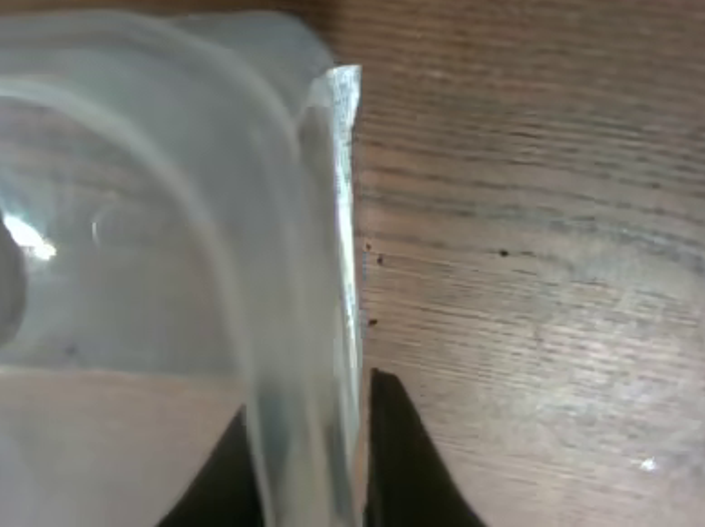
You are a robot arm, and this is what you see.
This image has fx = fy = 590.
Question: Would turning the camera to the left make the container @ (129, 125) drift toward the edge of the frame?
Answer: no

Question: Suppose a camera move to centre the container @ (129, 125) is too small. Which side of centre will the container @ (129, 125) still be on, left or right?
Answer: left

